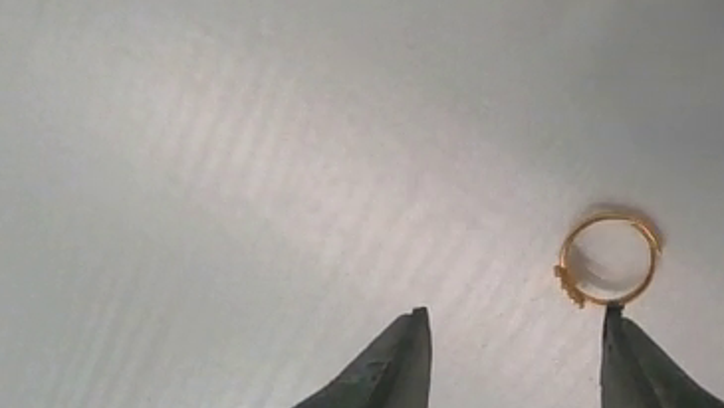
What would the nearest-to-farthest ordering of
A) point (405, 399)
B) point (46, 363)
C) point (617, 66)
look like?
point (405, 399) → point (617, 66) → point (46, 363)

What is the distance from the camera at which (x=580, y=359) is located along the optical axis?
19.3 centimetres

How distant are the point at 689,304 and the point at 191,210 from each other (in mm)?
118

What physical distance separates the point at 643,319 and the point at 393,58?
0.262 feet

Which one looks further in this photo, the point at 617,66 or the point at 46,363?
the point at 46,363

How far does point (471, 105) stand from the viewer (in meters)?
0.182

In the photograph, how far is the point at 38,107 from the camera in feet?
0.708

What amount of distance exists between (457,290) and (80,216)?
0.094 m

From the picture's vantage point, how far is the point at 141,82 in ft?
0.672

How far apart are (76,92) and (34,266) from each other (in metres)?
0.049

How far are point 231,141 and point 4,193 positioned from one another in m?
0.063

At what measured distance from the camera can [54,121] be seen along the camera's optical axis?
216 mm

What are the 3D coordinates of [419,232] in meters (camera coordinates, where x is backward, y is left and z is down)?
(-0.196, -0.014, 0.007)

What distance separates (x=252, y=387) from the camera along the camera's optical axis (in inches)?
8.86

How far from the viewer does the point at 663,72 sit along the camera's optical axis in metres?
0.166

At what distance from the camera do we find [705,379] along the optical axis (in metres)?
0.185

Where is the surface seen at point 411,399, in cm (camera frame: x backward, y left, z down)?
(-11.9, -0.7, 2.7)

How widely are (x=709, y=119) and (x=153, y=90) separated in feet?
0.402

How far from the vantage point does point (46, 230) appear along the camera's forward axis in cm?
22.7

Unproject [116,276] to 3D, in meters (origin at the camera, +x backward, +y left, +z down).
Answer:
(-0.226, 0.059, 0.018)

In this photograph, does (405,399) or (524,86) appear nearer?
(405,399)

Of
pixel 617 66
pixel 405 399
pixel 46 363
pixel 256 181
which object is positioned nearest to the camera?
pixel 405 399

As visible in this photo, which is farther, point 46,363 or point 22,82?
point 46,363
